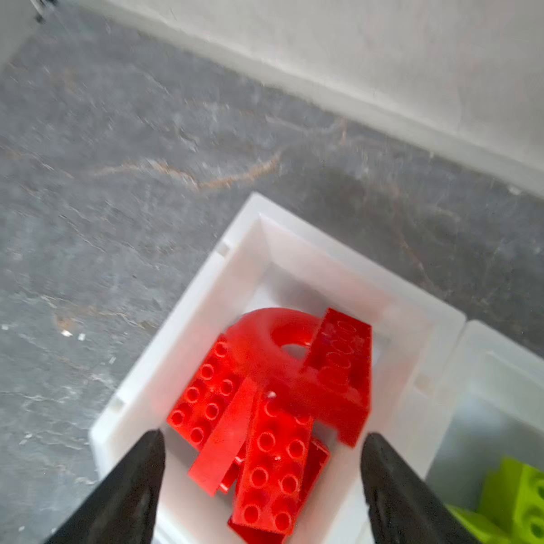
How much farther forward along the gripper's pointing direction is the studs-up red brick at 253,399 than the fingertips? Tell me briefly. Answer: 6.8 cm or so.
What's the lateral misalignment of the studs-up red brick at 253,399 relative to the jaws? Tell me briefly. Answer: About 0.4 cm left, I think.
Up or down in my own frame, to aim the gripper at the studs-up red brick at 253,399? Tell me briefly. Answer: Move the gripper down.
